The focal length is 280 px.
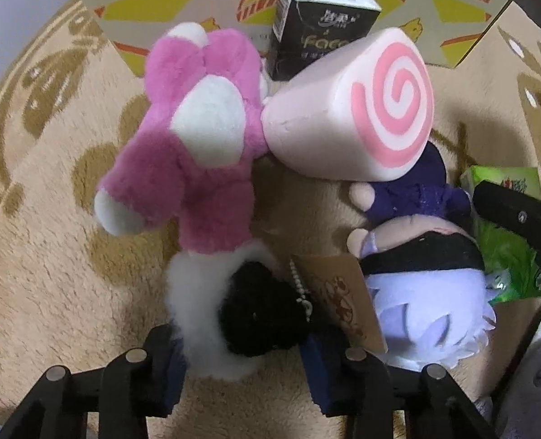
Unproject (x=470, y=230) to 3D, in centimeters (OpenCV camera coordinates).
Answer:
(10.5, 0.4, 11.8)

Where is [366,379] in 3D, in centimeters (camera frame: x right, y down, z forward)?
(2.7, 4.3, 6.4)

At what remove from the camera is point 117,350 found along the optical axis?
117mm

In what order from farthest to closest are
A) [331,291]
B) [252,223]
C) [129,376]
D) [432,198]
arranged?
[252,223] > [432,198] > [331,291] > [129,376]

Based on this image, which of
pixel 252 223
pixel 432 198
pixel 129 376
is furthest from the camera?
pixel 252 223

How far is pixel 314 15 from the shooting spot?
101 millimetres

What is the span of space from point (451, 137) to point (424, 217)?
8.6cm

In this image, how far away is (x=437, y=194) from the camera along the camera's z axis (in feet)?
0.369

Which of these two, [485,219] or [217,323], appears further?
[485,219]

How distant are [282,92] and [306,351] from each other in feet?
0.333

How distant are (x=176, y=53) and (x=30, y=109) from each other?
192mm

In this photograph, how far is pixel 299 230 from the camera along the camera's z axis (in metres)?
0.136

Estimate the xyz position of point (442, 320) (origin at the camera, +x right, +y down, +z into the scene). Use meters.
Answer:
(0.064, 0.036, 0.083)

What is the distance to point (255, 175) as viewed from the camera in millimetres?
141

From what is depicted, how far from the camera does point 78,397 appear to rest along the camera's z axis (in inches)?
2.08

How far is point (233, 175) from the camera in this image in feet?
0.323

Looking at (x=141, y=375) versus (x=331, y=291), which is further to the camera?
(x=331, y=291)

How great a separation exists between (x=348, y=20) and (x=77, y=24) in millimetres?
274

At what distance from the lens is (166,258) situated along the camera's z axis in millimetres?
129

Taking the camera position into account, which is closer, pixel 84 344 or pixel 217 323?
pixel 217 323

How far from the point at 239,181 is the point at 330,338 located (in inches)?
2.49

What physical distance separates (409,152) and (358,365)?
8.0 centimetres

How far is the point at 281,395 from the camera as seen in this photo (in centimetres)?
11.8
